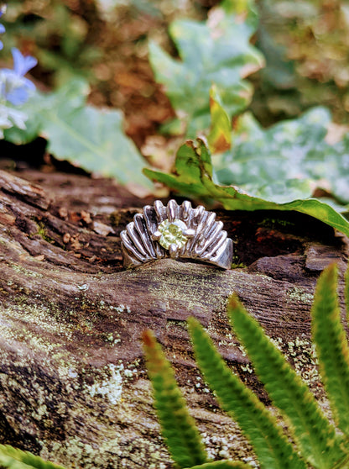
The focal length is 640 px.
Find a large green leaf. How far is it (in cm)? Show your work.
Pixel: (82, 134)
Endpoints: (27, 102), (149, 185)
Apparent span = √((149 − 27)² + (185 − 102)²) = 148 px
True span ≈ 3.6 cm
Distance = focal length × true span ÷ apparent span = 640 × 3.6 ÷ 148 = 15.6 cm
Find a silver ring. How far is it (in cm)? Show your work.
Pixel: (175, 235)
Endpoints: (120, 234), (231, 239)
Apparent span = √((231 − 120)² + (239 − 234)²) = 111 px
True span ≈ 2.0 cm
Distance = focal length × true span ÷ apparent span = 640 × 2.0 ÷ 111 = 11.5 cm
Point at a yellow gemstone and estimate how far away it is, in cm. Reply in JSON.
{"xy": [172, 234], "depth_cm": 11.5}
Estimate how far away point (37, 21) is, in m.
0.21
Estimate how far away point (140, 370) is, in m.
0.10
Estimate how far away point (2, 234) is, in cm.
11.3
